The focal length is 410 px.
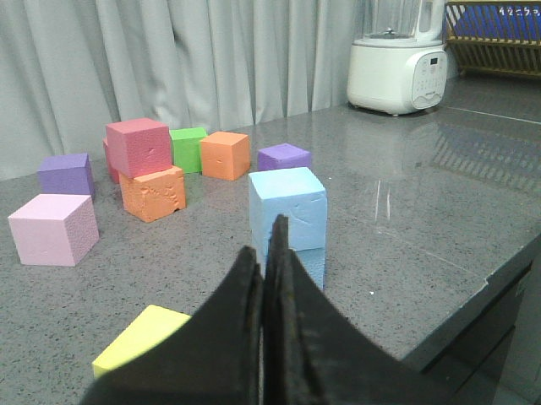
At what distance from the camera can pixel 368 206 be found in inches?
23.32

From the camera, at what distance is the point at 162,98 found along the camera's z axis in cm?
82.9

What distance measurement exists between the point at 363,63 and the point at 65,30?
675mm

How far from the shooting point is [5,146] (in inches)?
26.83

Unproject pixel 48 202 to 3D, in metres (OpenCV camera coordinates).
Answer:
(-0.254, 0.021, 0.477)

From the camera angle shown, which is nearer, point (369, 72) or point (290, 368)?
point (290, 368)

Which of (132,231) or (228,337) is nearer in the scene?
(228,337)

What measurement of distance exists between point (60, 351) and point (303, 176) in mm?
258

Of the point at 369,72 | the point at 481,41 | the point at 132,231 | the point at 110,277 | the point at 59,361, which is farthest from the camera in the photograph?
the point at 481,41

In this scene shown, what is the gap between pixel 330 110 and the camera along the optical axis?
111.7cm

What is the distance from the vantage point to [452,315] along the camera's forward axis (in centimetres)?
39.0

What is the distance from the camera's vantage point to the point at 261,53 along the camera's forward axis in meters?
0.940

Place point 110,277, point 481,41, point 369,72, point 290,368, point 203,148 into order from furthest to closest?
point 481,41 > point 369,72 > point 203,148 > point 110,277 > point 290,368

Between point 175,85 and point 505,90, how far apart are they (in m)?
1.056

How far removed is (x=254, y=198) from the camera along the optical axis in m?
0.384

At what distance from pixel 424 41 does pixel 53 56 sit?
81.0cm

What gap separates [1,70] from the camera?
646 millimetres

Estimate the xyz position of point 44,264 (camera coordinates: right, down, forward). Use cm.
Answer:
(-25.2, 9.0, 46.4)

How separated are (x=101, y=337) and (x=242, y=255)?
12.13 inches

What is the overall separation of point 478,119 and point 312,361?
1.083 metres

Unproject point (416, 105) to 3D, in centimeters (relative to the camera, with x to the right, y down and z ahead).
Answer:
(35.7, -19.4, 102.5)

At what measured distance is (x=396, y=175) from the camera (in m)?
0.695

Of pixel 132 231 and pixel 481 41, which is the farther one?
pixel 481 41
